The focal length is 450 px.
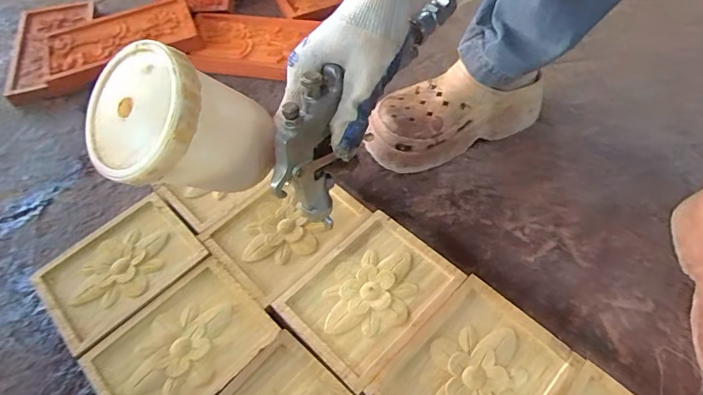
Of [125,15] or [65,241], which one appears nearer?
[65,241]

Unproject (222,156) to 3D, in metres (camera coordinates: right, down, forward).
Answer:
(-0.088, -0.028, 0.307)

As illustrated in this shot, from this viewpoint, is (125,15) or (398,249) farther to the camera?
(125,15)

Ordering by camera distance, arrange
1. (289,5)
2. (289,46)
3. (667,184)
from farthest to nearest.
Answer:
(289,5) → (289,46) → (667,184)

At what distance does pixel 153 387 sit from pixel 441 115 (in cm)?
45.3

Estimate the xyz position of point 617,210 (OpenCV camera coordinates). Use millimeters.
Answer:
(333, 16, 565)

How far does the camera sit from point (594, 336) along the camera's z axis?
1.558ft

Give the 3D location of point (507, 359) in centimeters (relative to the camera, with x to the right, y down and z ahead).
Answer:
(15.4, 16.0, 44.5)

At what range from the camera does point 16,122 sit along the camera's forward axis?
73.9 cm

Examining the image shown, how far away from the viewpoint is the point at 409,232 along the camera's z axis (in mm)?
532

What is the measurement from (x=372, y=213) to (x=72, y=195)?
42.8cm

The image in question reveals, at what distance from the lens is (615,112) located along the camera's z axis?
0.660 metres

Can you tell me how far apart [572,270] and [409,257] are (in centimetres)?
18.7

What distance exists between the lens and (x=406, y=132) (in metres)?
0.576

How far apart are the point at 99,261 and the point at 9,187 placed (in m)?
0.247

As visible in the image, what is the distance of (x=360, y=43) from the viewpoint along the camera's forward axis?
0.991 feet

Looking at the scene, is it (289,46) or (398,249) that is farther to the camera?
(289,46)

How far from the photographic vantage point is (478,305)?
1.574 ft

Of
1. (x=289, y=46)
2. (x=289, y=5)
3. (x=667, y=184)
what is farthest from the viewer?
(x=289, y=5)

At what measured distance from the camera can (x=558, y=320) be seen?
1.597 feet

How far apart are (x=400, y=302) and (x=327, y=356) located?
3.75 inches

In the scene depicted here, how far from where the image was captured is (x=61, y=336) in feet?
1.658

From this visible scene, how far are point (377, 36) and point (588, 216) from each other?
0.400m
